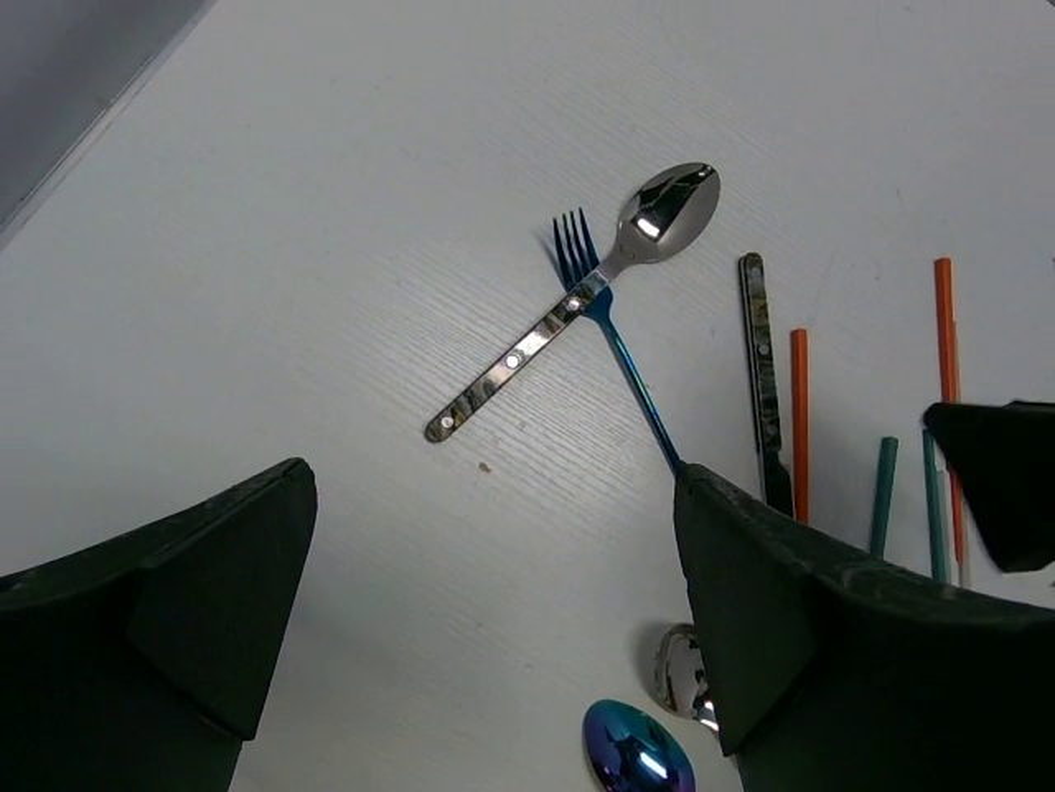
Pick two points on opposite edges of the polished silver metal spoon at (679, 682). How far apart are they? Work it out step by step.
Real size ≈ 4.7 cm
Edge pixels: (667, 630), (688, 718)
Size in the image = √((688 - 667)² + (718 - 630)²) = 90 px
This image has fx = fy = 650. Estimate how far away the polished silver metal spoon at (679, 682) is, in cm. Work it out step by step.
Distance = focal length × real size / size in the image = 650 × 4.7 / 90 = 33.9 cm
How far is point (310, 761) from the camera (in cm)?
31.1
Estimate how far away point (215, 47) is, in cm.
33.5
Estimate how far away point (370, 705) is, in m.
0.318
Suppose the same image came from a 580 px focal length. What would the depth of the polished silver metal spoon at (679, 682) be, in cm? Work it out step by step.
Distance = focal length × real size / size in the image = 580 × 4.7 / 90 = 30.3 cm
